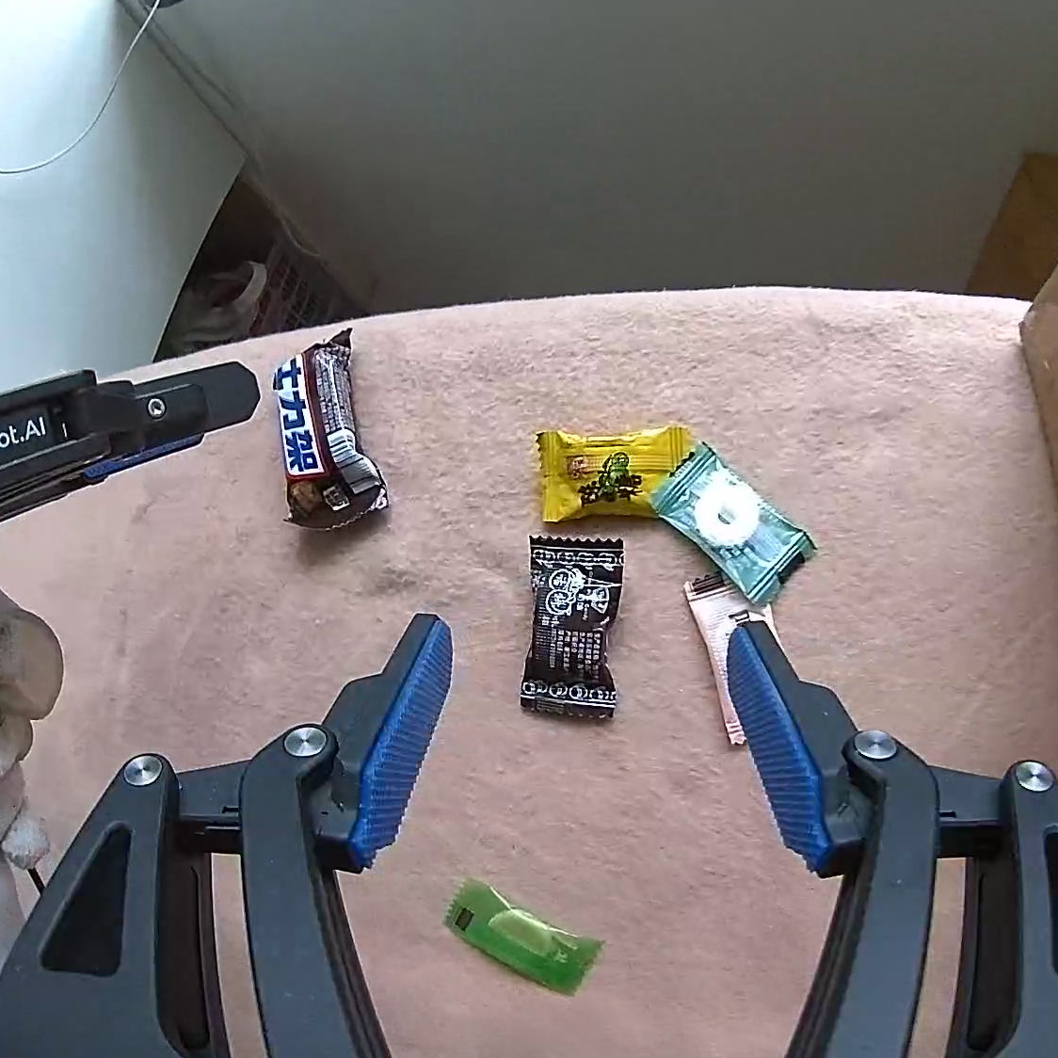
the teal mint packet @ (x=756, y=547) maximum length: 46 mm
direct distance the yellow candy @ (x=593, y=475)–the pink blanket @ (x=212, y=628): 170 mm
less depth (the teal mint packet @ (x=756, y=547) vs the pink blanket): the teal mint packet
